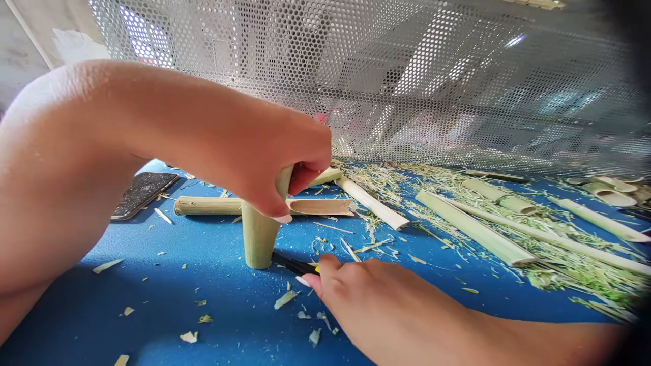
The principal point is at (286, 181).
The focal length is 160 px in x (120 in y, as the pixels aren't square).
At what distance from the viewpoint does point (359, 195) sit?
0.331 meters

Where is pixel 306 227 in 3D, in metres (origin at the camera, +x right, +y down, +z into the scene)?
(0.031, 0.095, 0.252)

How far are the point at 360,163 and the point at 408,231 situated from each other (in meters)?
0.376

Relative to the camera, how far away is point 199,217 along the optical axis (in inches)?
9.85

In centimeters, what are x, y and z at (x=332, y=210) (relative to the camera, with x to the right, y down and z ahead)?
(8.3, 6.7, 29.1)

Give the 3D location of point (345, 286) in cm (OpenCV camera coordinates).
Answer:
(4.0, 9.5, 11.1)

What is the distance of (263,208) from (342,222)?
221mm

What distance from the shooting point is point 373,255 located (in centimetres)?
21.7

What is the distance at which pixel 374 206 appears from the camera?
0.974ft

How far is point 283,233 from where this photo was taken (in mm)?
237

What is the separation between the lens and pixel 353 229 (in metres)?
0.260

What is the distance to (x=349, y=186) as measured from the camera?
0.356 m

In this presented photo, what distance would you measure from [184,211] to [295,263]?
0.581ft

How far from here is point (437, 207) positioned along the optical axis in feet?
1.096

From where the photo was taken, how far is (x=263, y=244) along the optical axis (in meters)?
0.147

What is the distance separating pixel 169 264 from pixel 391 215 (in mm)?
321
